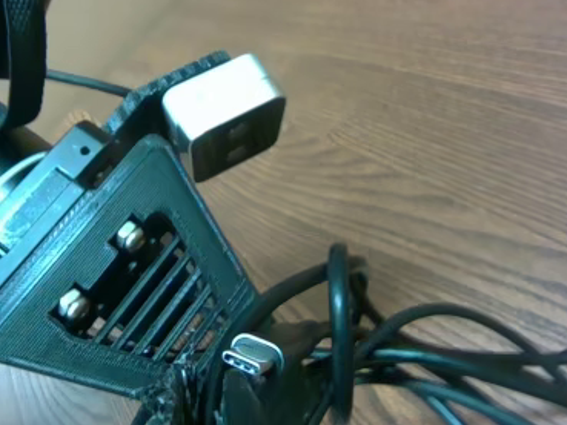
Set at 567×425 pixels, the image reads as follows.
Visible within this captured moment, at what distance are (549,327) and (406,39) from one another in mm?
295

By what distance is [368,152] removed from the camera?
1.347 ft

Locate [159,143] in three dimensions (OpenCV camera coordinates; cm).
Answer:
(-3.2, -1.8, 12.4)

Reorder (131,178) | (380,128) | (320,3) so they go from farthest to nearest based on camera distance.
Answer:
(320,3), (380,128), (131,178)

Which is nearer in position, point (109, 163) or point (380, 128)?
point (109, 163)

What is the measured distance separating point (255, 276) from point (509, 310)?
17.5cm

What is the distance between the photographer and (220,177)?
485 millimetres

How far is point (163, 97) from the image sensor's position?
18.5 cm

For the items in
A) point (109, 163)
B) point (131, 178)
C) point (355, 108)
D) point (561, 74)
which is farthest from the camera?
point (355, 108)

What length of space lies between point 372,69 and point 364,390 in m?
0.29

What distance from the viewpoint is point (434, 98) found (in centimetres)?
41.2

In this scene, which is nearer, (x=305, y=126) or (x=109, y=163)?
(x=109, y=163)

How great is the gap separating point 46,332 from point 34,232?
0.03m

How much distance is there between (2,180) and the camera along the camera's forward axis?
154mm

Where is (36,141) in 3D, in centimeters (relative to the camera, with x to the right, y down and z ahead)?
(-9.0, -2.6, 17.2)

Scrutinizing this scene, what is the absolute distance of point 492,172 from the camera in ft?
1.14

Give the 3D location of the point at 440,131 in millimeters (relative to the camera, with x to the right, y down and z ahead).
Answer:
(115, -61, 388)

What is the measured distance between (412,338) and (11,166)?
23.3cm

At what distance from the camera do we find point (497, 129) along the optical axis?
365mm

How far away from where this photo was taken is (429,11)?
1.576 feet

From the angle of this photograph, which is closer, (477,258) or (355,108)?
(477,258)

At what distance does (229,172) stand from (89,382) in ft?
1.24

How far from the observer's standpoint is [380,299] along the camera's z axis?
328mm
